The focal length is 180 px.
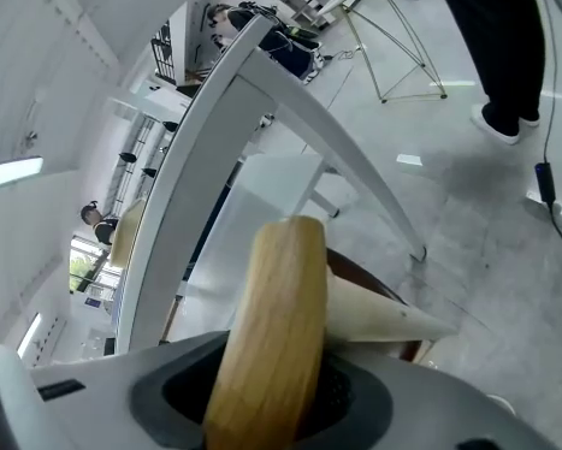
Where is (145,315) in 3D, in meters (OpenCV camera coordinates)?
(-0.191, 0.124, 0.196)

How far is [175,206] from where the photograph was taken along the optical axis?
0.574 feet

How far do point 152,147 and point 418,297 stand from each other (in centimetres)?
344.2

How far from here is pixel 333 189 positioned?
108.3 cm

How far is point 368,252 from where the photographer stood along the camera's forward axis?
0.764 meters

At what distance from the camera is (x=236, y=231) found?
482 mm

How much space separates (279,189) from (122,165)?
3396 millimetres

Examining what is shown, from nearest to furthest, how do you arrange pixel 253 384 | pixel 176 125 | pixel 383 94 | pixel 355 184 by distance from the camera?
pixel 253 384
pixel 355 184
pixel 383 94
pixel 176 125

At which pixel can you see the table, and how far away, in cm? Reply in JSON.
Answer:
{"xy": [203, 146], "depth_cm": 17.1}

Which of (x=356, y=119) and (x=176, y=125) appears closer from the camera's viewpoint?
(x=356, y=119)

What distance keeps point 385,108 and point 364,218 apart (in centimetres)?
74.6

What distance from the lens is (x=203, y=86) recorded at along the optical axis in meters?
0.147

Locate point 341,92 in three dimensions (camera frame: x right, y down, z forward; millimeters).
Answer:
(544, -1191, 1440)

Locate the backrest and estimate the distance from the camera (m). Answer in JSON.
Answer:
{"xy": [271, 338], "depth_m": 0.063}

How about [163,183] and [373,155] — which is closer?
[163,183]

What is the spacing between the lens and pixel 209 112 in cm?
15.7

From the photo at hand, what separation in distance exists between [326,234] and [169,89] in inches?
210.16

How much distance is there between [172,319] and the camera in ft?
10.051

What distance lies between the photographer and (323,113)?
0.230 metres
